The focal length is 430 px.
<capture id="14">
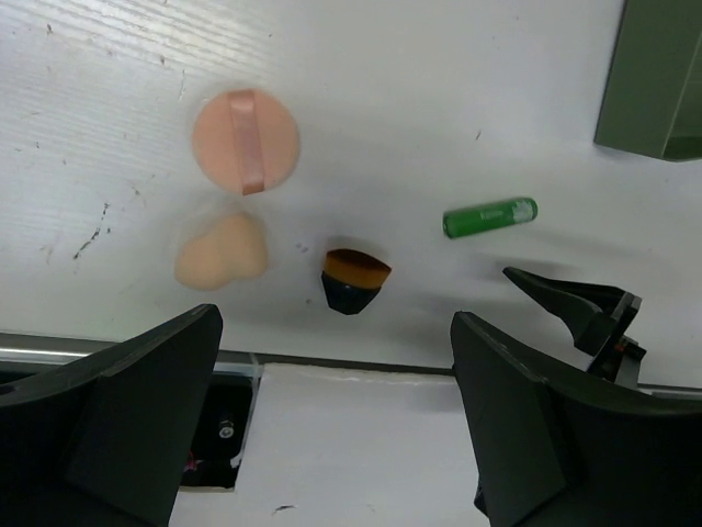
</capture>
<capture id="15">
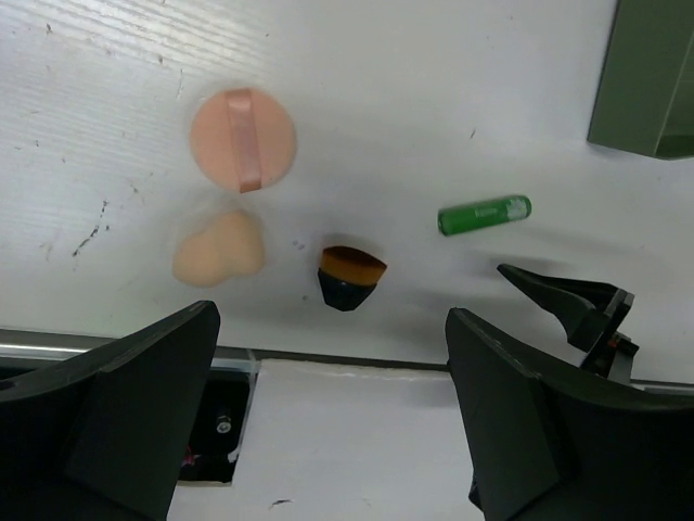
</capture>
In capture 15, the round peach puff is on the left.
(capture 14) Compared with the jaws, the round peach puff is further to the left in the image.
